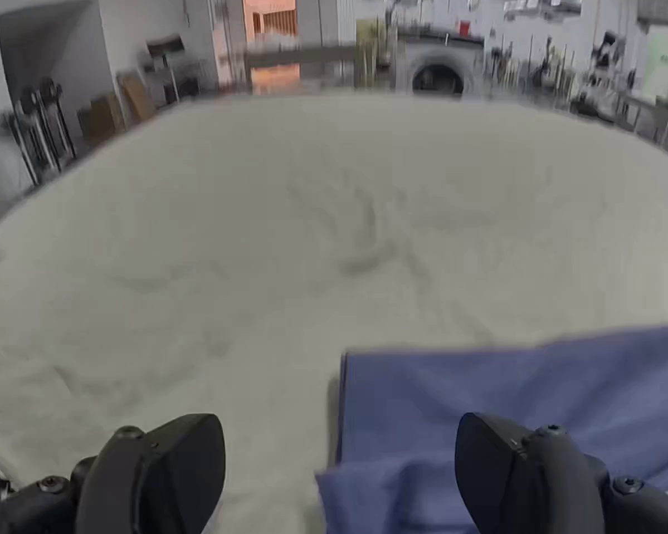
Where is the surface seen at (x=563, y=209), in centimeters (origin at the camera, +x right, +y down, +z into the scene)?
(31.6, -8.2, 35.6)

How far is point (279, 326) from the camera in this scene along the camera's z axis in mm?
237

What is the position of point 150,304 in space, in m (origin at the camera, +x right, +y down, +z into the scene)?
(-0.169, 0.034, 0.259)

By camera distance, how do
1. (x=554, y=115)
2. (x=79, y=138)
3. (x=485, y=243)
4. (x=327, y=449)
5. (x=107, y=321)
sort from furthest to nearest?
(x=79, y=138), (x=554, y=115), (x=485, y=243), (x=107, y=321), (x=327, y=449)

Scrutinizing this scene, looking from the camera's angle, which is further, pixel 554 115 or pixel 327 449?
pixel 554 115

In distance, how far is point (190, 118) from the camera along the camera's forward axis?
885mm

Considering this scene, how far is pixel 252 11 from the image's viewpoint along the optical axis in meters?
5.231

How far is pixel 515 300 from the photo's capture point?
24.2 cm

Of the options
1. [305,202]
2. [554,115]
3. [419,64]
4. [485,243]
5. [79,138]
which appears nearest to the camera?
[485,243]

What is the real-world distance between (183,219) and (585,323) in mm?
452

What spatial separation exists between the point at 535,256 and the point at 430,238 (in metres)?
0.114

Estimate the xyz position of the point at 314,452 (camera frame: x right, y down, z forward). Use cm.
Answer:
(-1.2, 10.9, 16.4)

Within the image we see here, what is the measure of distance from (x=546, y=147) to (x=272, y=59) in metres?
1.832

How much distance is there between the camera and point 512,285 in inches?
10.07

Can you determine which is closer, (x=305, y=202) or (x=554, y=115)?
(x=305, y=202)

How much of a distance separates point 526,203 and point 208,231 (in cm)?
40.4

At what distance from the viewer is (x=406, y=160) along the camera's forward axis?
475 millimetres

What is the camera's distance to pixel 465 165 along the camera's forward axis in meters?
0.459

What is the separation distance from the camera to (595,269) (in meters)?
0.264

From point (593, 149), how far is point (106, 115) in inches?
231.61

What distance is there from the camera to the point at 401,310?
0.244 m

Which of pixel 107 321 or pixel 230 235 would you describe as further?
pixel 230 235

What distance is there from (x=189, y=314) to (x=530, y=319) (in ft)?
0.936
